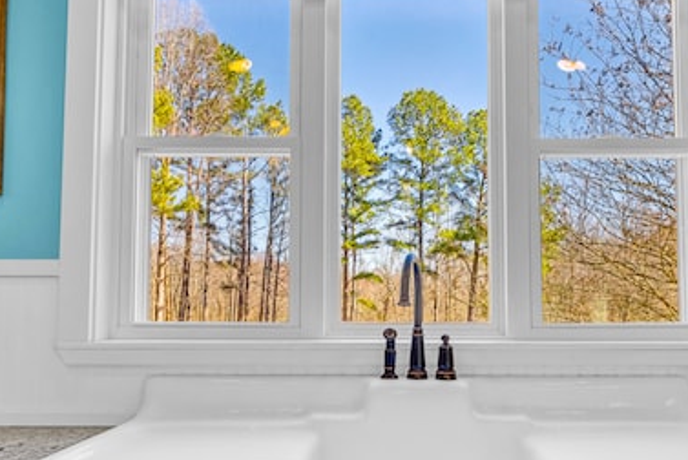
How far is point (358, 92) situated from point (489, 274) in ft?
2.00

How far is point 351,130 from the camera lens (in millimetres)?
1882

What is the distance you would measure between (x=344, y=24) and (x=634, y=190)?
913 mm

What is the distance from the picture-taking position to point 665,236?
178 centimetres

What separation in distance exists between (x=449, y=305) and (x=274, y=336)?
1.55 ft

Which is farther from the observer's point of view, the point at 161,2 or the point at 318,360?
the point at 161,2

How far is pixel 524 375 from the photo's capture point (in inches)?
63.2

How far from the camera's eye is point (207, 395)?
5.31 ft

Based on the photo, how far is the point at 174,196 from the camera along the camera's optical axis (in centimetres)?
191

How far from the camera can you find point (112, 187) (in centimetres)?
185

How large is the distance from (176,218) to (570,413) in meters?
1.15

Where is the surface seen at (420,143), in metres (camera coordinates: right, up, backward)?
(0.21, 0.23, -1.87)

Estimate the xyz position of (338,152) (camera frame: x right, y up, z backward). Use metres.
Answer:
(-0.01, 0.20, -1.84)

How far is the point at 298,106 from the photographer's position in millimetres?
1869

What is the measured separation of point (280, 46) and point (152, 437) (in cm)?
107

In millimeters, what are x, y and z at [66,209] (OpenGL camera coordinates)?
(-672, 47, -1733)

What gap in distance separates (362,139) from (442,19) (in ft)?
1.32

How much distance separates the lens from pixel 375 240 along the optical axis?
1841mm

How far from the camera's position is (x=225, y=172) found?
6.24 ft
